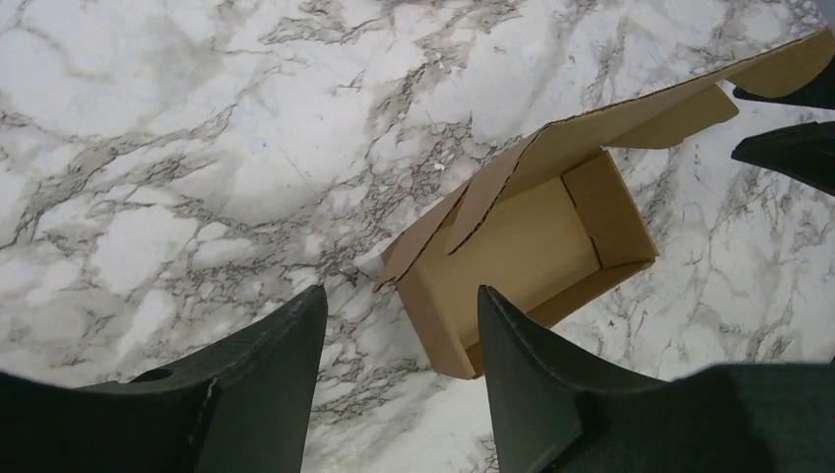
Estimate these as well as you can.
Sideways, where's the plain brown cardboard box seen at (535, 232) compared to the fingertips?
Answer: right 10.0 cm
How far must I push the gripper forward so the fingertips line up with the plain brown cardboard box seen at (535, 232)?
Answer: about 14.5 cm
